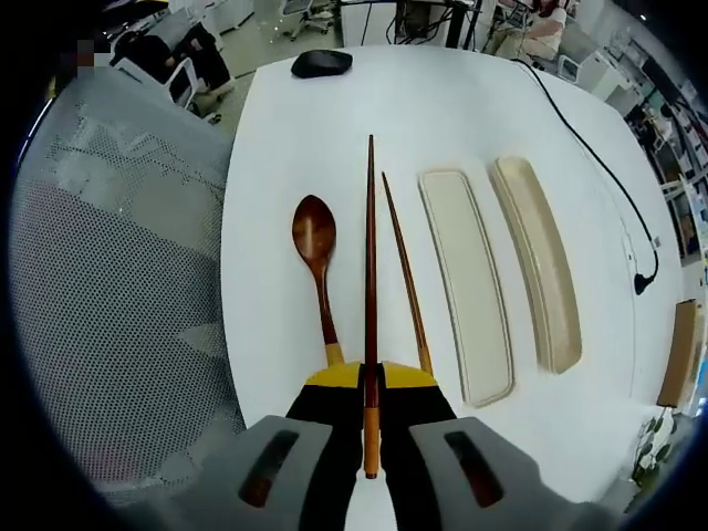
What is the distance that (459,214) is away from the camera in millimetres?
218

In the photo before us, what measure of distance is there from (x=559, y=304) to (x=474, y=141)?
0.216 metres

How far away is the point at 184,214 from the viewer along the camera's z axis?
20.2 cm

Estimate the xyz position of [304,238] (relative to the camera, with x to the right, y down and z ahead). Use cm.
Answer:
(-5.3, -1.8, 20.1)

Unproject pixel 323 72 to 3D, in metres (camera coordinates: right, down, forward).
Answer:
(-0.065, -0.292, 0.275)

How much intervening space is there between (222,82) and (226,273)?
200.8 cm

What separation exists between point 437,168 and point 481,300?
0.473 feet

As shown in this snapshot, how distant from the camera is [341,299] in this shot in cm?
20.2

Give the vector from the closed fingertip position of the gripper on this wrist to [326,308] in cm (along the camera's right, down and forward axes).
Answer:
(-4.4, -1.4, 6.7)

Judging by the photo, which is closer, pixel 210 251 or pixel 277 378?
pixel 277 378

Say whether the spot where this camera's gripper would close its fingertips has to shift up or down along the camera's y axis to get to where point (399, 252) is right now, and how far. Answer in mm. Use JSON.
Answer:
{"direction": "up", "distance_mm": 61}

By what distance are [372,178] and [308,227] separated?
0.083m

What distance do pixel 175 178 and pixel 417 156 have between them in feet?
0.908

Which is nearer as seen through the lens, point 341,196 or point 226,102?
point 341,196

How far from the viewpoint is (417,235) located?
21.4 centimetres

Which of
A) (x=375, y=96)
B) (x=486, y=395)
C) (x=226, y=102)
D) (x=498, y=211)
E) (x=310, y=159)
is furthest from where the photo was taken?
(x=226, y=102)

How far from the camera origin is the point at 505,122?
25.4 cm

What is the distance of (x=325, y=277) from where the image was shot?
0.666ft

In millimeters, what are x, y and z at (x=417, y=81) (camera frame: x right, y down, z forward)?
(80, -272, 275)

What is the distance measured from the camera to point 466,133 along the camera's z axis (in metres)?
0.246

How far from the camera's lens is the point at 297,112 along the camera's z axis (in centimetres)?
26.2

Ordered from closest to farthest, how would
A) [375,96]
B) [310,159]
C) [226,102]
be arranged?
[310,159], [375,96], [226,102]

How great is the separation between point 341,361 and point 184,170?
0.880ft

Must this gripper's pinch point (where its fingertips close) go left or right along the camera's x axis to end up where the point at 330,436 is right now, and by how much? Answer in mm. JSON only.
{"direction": "left", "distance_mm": 22}

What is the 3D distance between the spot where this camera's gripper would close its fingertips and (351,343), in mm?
71

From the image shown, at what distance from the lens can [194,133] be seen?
7.84 inches

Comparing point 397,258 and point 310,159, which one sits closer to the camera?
point 397,258
